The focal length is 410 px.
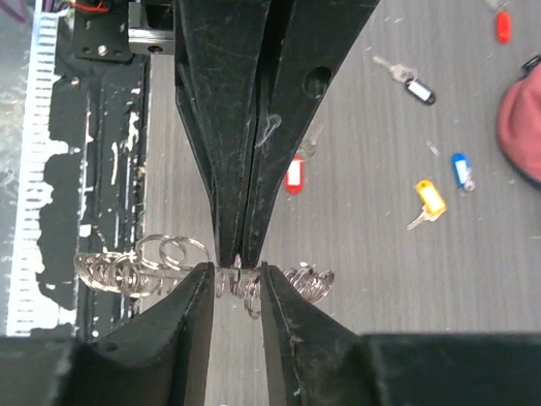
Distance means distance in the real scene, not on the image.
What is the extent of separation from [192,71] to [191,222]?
373 mm

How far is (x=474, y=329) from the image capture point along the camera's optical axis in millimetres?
522

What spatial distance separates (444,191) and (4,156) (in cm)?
54.1

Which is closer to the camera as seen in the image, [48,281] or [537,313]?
[48,281]

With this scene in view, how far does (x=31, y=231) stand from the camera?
42.6 cm

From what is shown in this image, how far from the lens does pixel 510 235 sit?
0.563m

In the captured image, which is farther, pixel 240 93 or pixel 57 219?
pixel 57 219

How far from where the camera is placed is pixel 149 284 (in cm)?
17.3

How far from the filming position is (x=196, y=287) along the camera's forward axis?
0.377ft

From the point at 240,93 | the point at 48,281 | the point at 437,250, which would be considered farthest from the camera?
the point at 437,250

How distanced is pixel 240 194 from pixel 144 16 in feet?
0.260

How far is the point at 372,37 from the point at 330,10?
0.519 metres

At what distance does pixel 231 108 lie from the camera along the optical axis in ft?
0.388

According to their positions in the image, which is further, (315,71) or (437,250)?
(437,250)

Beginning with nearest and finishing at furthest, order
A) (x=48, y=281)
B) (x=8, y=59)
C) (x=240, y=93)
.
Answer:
1. (x=240, y=93)
2. (x=48, y=281)
3. (x=8, y=59)

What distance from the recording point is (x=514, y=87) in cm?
58.5

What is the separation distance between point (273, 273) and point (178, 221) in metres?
0.352

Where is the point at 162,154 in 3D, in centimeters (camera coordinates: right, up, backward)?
(-12.8, 5.7, -47.7)

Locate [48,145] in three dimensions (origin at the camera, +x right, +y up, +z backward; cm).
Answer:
(-25.3, 6.6, -44.7)

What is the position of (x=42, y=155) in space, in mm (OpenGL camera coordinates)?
(-258, 54, -444)

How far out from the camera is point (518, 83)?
58.6cm

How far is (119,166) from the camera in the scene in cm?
46.3

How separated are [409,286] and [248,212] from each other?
0.427 meters
